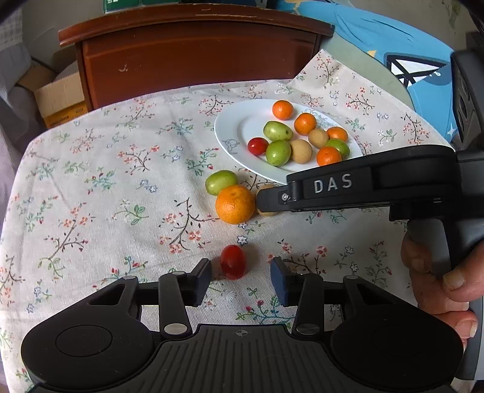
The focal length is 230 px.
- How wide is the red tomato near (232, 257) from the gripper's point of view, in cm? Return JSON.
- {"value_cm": 1.9}
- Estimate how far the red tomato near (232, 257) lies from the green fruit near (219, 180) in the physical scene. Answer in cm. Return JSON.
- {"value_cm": 7.8}
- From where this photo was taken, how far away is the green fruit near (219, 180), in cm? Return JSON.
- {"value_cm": 20.9}
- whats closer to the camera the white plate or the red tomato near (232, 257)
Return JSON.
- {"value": "red tomato"}
